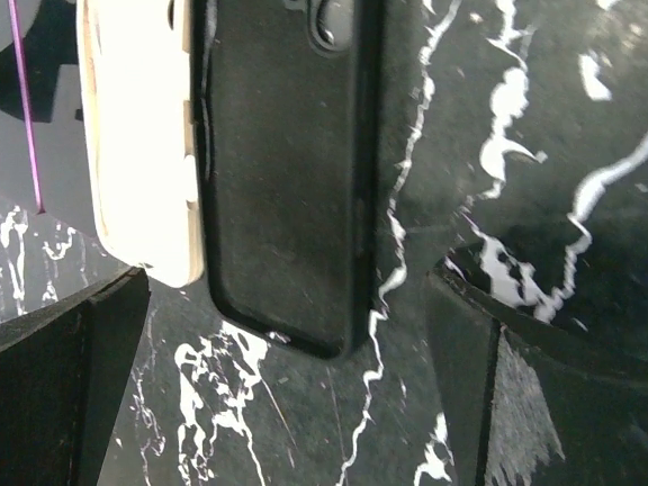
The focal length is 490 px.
Q1. Estimate the distance from the camera to the black rubber phone case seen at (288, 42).
A1. Roughly 168 mm.

Q2. The gripper needs to line up with the black rubber phone case; what side-to-side move does that take?
A2. Right 2 mm.

